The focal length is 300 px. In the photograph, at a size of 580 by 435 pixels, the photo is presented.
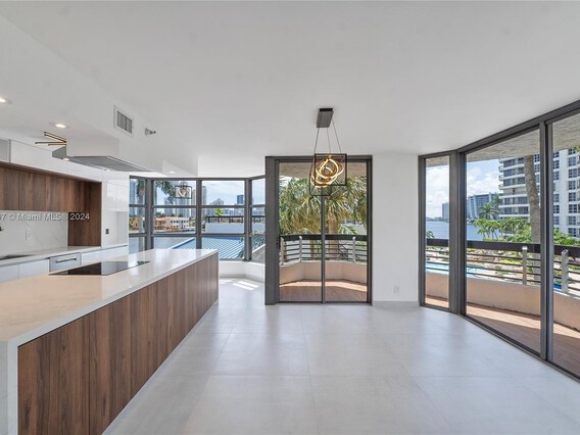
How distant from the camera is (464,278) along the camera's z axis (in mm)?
4515

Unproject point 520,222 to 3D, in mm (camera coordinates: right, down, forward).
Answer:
(2939, 58, 3816)

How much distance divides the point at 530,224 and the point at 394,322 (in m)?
2.10

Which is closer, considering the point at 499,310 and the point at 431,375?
the point at 431,375

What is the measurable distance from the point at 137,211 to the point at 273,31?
633 centimetres

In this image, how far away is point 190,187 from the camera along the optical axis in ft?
23.6

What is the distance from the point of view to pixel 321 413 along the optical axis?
2207 millimetres

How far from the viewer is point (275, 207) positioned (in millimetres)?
5083

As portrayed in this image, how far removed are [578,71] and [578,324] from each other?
2.94 meters

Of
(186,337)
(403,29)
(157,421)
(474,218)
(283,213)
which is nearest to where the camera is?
(403,29)

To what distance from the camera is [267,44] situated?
6.04 ft

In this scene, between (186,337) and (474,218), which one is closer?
(186,337)

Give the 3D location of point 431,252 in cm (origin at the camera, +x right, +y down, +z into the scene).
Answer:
(233, 58, 492)

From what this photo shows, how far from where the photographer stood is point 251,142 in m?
4.16

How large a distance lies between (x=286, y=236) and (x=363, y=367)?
2.80m

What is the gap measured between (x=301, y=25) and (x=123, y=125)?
6.28 feet

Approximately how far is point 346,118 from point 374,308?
10.2ft

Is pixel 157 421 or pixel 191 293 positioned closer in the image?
pixel 157 421

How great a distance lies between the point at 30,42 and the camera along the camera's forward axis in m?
1.77

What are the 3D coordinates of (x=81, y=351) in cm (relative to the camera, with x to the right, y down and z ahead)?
(-118, 76, 165)

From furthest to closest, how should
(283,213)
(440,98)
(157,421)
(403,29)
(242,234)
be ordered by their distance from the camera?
(242,234), (283,213), (440,98), (157,421), (403,29)

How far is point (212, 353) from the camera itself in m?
3.13

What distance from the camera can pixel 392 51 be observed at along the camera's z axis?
193cm
